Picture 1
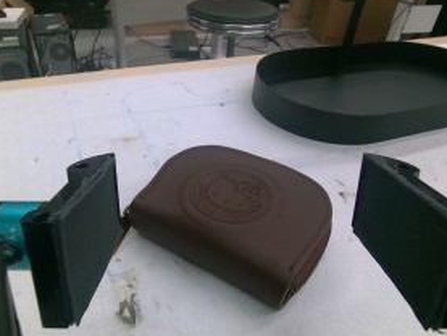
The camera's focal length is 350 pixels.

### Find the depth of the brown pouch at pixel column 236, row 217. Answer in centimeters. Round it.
Around 19 centimeters.

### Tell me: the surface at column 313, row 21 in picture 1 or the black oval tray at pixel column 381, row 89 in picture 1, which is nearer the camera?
The black oval tray at pixel column 381, row 89 in picture 1.

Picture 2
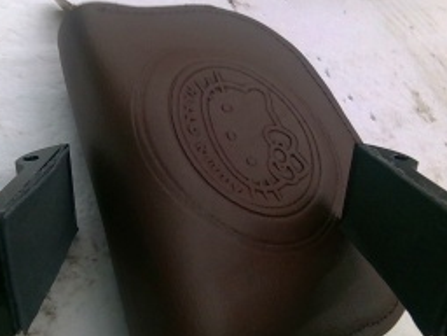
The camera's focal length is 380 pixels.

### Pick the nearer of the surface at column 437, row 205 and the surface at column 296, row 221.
The surface at column 437, row 205.

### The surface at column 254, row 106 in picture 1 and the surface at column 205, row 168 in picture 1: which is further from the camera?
The surface at column 254, row 106 in picture 1.

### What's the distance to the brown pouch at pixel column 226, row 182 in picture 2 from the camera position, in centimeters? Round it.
Around 10 centimeters.

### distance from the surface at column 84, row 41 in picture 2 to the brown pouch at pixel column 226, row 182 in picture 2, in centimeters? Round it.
Around 6 centimeters.

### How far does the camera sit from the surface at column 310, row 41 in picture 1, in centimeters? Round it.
Around 257 centimeters.

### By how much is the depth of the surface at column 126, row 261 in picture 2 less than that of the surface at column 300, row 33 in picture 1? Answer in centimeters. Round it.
263 centimeters.

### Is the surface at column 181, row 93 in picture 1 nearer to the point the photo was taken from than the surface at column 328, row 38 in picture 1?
Yes.

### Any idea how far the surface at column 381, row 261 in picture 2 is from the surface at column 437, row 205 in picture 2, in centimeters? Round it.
Around 2 centimeters.

